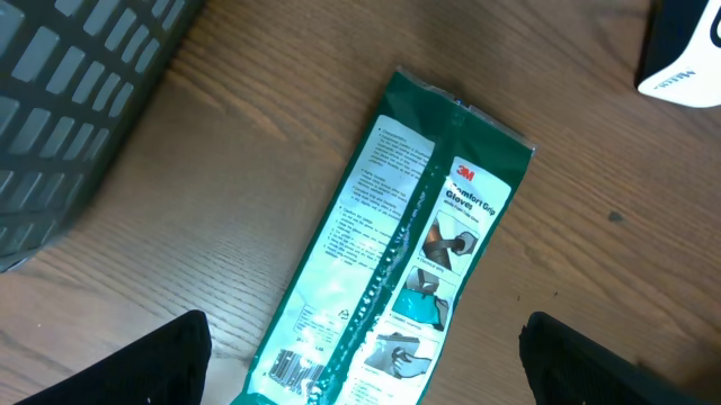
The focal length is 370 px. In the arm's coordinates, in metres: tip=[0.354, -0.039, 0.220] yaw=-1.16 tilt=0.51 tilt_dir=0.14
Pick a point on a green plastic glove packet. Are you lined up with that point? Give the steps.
Green plastic glove packet: pixel (349, 352)
Going straight down, the gripper lands at: (325, 254)
Offset right in the picture ≈ 0.020 m
Offset up in the picture ≈ -0.075 m
Picture right, in the arm's axes = (cos(yaw), sin(yaw)) = (cos(-1.16), sin(-1.16)) = (0.399, -0.917)
Picture up, in the arm's axes = (-sin(yaw), cos(yaw)) = (0.917, 0.399)
Move = offset right * picture right + offset up * picture up = 0.020 * (0.399, -0.917) + (-0.075) * (0.917, 0.399) = (-0.061, -0.048) m
New position = tip + move = (0.354, -0.039) + (-0.061, -0.048) = (0.293, -0.087) m
Distance to move = sqrt((-0.061)^2 + (-0.048)^2) = 0.078 m
Lined up (within 0.02 m)? 0.078 >= 0.02, so no
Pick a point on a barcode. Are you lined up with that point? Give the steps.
Barcode: pixel (296, 371)
Going straight down, the gripper lands at: (325, 254)
Offset right in the picture ≈ -0.021 m
Offset up in the picture ≈ -0.090 m
Picture right, in the arm's axes = (cos(yaw), sin(yaw)) = (cos(-1.16), sin(-1.16)) = (0.399, -0.917)
Picture up, in the arm's axes = (-sin(yaw), cos(yaw)) = (0.917, 0.399)
Move = offset right * picture right + offset up * picture up = -0.021 * (0.399, -0.917) + (-0.090) * (0.917, 0.399) = (-0.091, -0.017) m
New position = tip + move = (0.354, -0.039) + (-0.091, -0.017) = (0.263, -0.056) m
Distance to move = sqrt((-0.091)^2 + (-0.017)^2) = 0.093 m
Lined up (within 0.02 m)? 0.093 >= 0.02, so no
